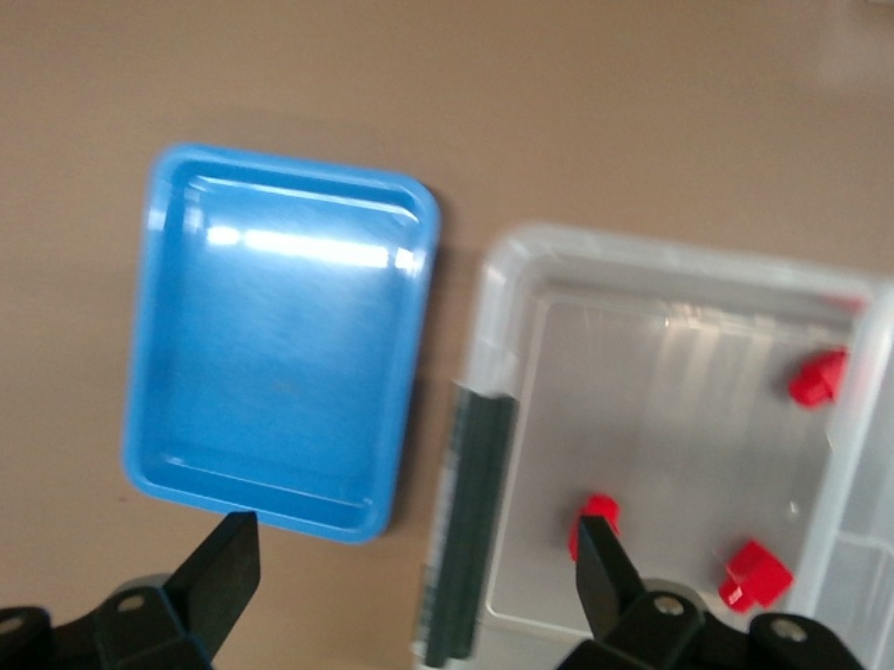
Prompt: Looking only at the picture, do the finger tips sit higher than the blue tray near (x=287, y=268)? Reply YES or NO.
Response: NO.

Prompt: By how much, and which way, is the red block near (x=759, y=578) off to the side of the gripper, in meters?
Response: 0.267 meters right.

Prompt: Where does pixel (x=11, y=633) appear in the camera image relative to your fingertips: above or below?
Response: Below.

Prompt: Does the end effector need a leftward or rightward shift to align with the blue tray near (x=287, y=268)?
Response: Left.

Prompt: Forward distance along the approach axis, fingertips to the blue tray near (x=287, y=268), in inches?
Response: 13.7 inches.

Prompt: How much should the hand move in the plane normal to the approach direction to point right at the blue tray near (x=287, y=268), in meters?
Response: 0.143 meters left; 0.099 meters up.

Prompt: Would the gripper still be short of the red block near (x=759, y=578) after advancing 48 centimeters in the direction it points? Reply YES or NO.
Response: NO.

